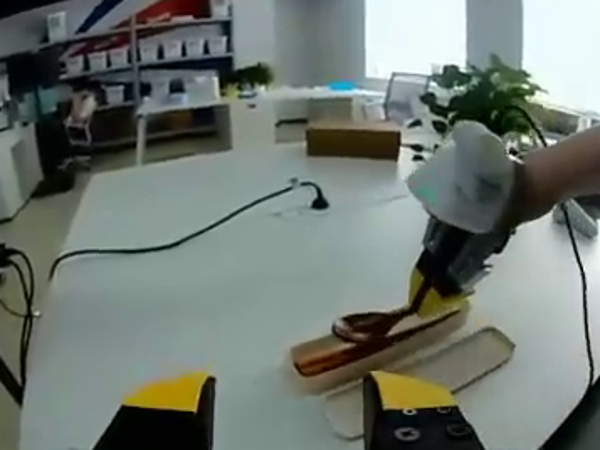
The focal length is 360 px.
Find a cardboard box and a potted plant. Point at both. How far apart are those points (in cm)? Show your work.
Cardboard box: pixel (331, 138), depth ≈ 111.9 cm
Potted plant: pixel (491, 96), depth ≈ 94.4 cm
Difference in the image plane ≈ 50.4 cm
Depth difference = 111.9 - 94.4 = 17.5 cm
Total distance = √(difference in the image plane² + depth difference²) = √(50.4² + 17.5²) = 53.4 cm
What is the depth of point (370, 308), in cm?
44.9
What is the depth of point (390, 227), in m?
0.67
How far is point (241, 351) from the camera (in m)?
0.38
